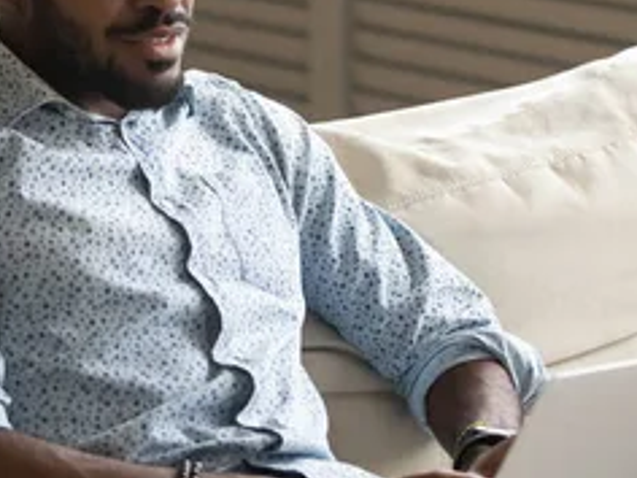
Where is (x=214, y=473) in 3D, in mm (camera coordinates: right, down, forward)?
(-82, 185, 2143)

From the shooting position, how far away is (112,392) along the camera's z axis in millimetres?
2201

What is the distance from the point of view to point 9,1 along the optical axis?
236 centimetres

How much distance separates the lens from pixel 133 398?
87.0 inches

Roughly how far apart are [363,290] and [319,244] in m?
0.06

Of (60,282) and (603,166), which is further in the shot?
(603,166)

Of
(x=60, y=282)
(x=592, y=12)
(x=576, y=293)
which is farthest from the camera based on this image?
(x=592, y=12)

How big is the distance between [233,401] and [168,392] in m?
0.07

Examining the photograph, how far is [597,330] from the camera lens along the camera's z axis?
8.99ft

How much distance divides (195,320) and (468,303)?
34 centimetres

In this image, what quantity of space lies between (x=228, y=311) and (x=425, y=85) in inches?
83.5

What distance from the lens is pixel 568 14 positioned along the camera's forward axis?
409 centimetres

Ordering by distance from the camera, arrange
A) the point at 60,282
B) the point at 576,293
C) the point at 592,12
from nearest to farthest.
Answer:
the point at 60,282 → the point at 576,293 → the point at 592,12

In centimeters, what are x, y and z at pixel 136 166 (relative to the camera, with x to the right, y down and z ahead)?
(-16, -6, 231)

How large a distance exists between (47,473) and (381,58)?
243cm

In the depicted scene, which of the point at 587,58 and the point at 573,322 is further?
the point at 587,58

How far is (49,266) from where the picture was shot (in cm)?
221

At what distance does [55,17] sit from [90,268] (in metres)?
0.23

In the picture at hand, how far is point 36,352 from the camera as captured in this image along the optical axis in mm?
2192

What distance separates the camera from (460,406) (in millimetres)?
2425

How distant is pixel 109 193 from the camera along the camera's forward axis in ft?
7.49

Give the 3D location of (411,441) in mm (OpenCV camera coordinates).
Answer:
(88, 191, 2572)
